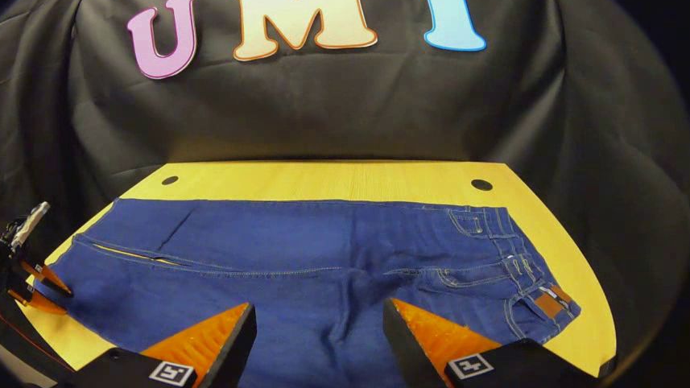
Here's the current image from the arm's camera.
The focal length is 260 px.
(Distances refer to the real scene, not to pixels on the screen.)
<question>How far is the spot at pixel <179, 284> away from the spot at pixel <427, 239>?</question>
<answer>Approximately 0.380 meters.</answer>
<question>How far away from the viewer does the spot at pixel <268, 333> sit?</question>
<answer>Approximately 0.243 meters.</answer>
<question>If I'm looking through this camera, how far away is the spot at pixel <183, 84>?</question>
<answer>Approximately 0.571 meters.</answer>
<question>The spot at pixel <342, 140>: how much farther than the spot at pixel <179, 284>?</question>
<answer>Approximately 0.395 meters.</answer>
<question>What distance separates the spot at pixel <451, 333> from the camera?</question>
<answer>Approximately 0.104 meters.</answer>
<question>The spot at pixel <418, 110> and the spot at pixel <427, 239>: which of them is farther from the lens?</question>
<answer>The spot at pixel <418, 110>.</answer>
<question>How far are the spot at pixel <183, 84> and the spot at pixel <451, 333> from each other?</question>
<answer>Approximately 0.818 meters.</answer>
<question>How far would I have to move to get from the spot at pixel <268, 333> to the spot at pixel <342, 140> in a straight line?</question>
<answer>Approximately 0.563 meters.</answer>
